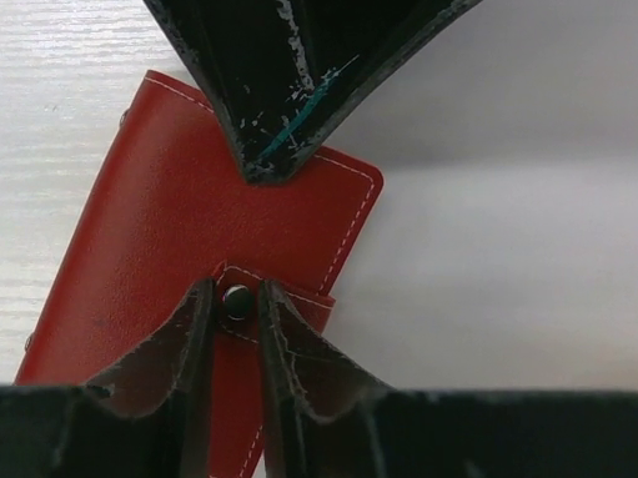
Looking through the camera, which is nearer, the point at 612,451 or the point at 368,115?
the point at 612,451

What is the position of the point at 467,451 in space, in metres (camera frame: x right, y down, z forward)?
(0.008, 0.012, 0.033)

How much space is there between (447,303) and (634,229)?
0.068m

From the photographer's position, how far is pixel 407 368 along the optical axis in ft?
0.615

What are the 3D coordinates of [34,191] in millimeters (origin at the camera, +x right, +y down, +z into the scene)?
(-90, -15, 160)

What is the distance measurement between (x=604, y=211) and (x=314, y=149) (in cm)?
11.4

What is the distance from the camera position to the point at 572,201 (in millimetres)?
191

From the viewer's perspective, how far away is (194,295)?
4.96 inches

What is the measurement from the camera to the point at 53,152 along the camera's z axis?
0.160 m

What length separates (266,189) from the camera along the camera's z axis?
0.149m

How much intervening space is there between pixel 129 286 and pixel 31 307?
0.138 ft

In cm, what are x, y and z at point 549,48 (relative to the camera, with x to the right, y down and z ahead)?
(7.4, -6.2, 18.5)

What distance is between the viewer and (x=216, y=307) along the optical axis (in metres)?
0.143

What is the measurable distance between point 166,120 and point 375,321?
9.3 cm

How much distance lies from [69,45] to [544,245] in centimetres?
16.7

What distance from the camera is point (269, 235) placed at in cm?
15.2

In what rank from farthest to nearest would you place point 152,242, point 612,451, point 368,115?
point 368,115 > point 152,242 > point 612,451

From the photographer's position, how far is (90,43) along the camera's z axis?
159 millimetres

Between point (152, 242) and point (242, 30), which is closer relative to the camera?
point (242, 30)

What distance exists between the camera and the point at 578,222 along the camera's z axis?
193 millimetres

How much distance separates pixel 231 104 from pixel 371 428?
10.0cm

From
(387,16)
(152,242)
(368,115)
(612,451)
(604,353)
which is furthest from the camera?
(604,353)

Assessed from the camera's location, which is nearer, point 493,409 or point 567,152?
point 493,409
